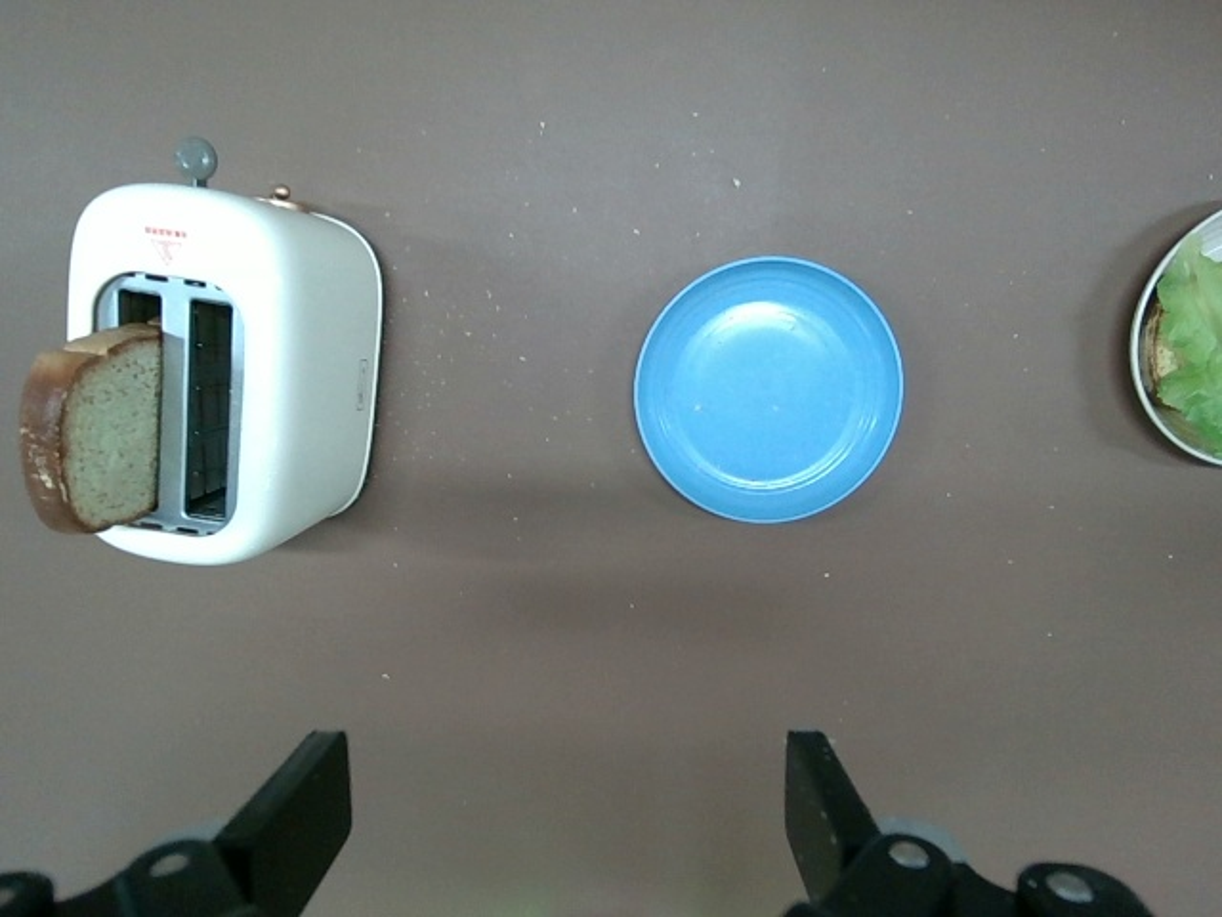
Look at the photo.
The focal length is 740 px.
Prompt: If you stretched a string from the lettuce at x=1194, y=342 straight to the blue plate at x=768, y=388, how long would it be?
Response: Straight line: 29.9cm.

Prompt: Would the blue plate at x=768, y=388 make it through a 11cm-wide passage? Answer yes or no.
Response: No.

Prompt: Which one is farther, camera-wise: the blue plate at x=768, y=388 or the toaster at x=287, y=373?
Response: The blue plate sits farther back.

